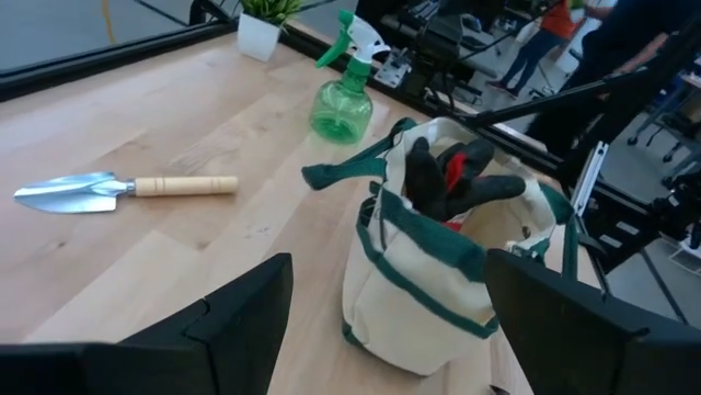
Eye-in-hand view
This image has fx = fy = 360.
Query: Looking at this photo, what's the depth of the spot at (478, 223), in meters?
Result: Maybe 0.329 m.
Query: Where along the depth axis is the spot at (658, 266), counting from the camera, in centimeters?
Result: Depth: 275.8 cm.
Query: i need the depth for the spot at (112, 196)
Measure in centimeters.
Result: 30.5 cm.
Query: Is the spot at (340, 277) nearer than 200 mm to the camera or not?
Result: no
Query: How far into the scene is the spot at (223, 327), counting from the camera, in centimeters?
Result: Depth: 6.4 cm.
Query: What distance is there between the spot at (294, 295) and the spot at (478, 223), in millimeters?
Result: About 179 mm.
